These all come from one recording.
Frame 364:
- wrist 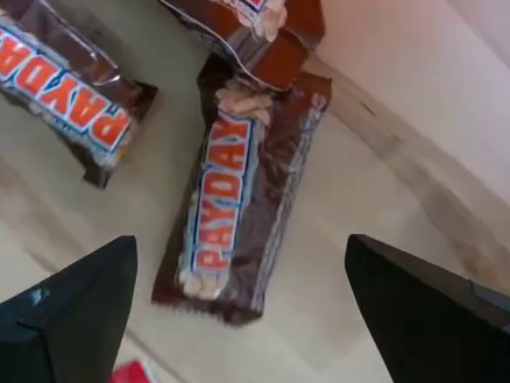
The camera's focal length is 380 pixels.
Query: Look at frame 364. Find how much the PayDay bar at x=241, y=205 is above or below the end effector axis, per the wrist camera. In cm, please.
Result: Up by 0.7 centimetres
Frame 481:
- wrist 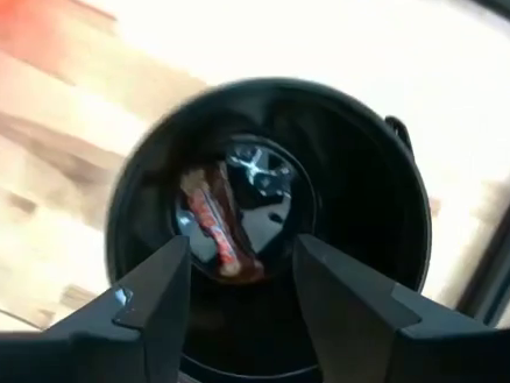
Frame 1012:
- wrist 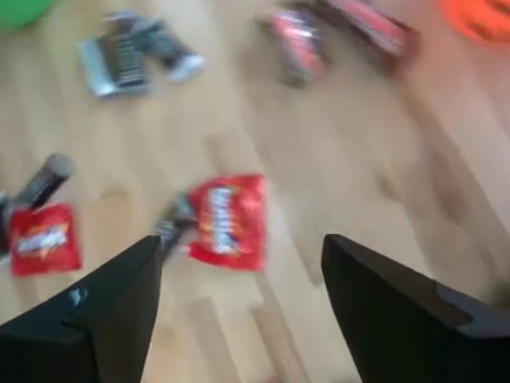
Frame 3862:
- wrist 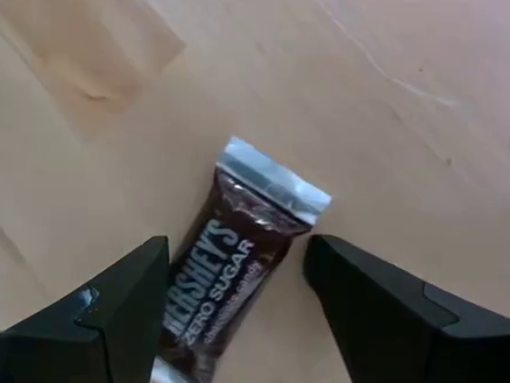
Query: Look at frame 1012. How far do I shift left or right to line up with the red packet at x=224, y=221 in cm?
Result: Left by 0.5 centimetres
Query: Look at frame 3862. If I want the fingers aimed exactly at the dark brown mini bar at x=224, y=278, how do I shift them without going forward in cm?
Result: Left by 0.9 centimetres, down by 0.1 centimetres
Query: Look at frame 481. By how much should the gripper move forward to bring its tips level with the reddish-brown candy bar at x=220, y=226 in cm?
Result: About 13.7 centimetres
